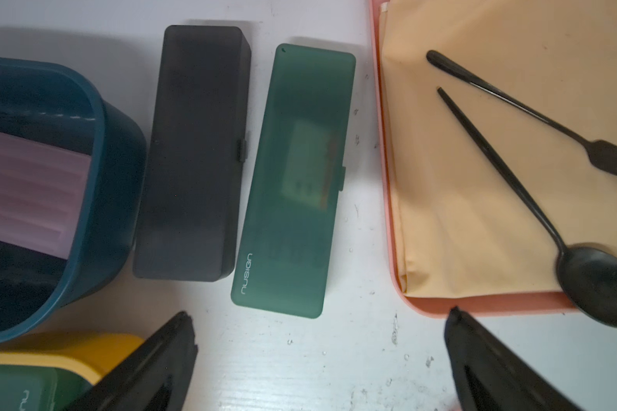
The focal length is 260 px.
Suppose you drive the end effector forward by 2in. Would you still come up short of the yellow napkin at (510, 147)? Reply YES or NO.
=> YES
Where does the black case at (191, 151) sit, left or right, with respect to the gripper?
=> left
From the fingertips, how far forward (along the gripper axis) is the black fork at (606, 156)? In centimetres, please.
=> roughly 14.1cm
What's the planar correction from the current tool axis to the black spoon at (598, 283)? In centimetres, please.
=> 20.3cm to the right; 6.3cm down
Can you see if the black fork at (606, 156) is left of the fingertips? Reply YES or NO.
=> NO
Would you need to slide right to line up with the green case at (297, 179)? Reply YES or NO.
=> NO
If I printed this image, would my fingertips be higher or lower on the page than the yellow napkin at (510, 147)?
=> lower
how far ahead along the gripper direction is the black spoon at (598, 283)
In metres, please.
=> roughly 0.077m
